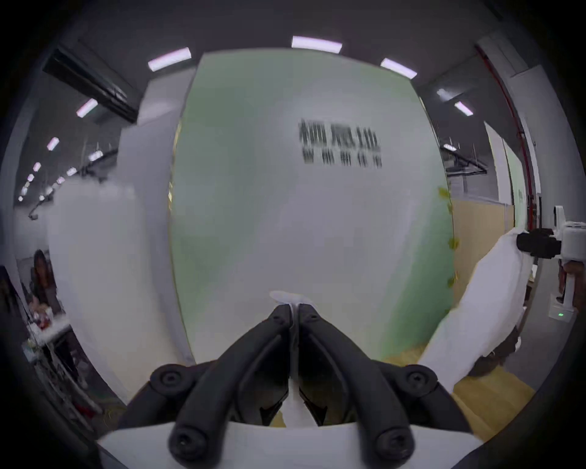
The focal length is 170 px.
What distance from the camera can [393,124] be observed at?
0.578 m

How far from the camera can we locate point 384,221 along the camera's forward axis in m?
0.552

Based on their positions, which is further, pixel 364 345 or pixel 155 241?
pixel 364 345

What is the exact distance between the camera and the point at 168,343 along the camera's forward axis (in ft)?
1.326

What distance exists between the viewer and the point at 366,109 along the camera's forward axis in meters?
0.559

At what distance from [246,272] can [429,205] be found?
76.5cm

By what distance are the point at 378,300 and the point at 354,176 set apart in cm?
44.2

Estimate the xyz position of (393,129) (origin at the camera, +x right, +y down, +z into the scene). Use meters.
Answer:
(0.433, -0.458, 0.576)

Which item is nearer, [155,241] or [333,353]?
[333,353]

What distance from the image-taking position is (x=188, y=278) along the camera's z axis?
1.506 feet

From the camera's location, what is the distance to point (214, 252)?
474 mm

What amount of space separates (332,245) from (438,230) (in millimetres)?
529

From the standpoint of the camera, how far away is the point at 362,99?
559 millimetres

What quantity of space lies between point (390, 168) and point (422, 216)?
0.239 m

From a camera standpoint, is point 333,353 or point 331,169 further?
point 331,169

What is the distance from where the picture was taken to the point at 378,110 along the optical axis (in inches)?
22.36

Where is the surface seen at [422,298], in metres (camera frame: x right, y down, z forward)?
(0.546, 0.269, 0.571)

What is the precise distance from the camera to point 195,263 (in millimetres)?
464

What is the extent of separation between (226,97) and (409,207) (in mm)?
805

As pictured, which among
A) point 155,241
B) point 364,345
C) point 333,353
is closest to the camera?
point 333,353

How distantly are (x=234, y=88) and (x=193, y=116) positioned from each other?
0.627ft

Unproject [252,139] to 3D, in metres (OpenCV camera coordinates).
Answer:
(-0.130, -0.305, 0.494)

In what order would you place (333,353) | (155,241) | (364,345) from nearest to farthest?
(333,353) < (155,241) < (364,345)
